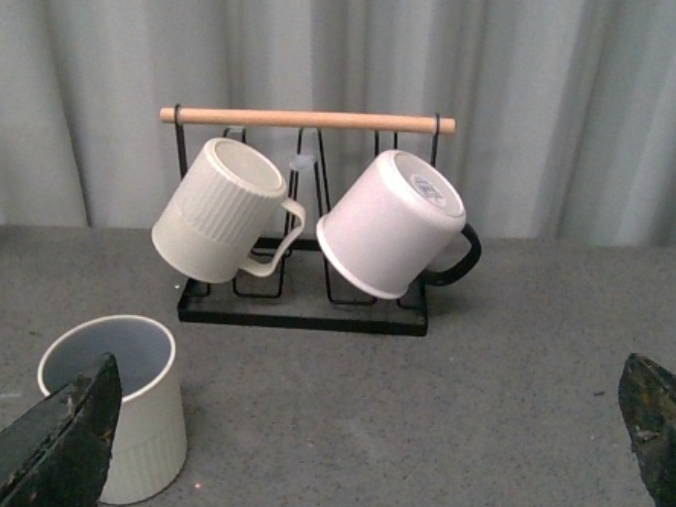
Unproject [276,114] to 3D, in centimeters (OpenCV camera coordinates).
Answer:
(-5.3, -11.8, 50.9)

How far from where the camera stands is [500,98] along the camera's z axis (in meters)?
0.648

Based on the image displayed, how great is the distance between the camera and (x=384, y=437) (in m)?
0.448

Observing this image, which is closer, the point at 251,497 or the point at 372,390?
the point at 251,497

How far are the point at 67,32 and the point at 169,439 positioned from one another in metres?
0.435

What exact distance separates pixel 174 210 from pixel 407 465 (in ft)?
0.862

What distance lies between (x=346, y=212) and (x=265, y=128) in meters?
0.123

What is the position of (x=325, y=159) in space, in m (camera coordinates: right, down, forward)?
(-0.012, -0.088, 0.562)

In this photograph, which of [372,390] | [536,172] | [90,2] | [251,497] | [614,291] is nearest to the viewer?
[251,497]

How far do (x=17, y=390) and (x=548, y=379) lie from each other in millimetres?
427

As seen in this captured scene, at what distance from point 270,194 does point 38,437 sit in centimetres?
40.2

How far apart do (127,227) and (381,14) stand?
0.367 metres

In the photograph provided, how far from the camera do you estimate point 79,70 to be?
0.612 m

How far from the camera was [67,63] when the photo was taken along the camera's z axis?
1.993 feet

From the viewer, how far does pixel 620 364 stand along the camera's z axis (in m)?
0.524

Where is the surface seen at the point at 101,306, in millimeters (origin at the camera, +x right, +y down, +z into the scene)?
(-224, 50, 564)

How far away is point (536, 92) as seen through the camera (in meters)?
0.620

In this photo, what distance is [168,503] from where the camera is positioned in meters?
0.394

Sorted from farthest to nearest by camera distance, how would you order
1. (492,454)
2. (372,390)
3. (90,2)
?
(90,2) → (372,390) → (492,454)

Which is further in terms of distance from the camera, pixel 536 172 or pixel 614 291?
pixel 536 172

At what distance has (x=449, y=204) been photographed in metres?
0.470

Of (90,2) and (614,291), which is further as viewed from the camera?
(614,291)

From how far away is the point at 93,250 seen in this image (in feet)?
2.118
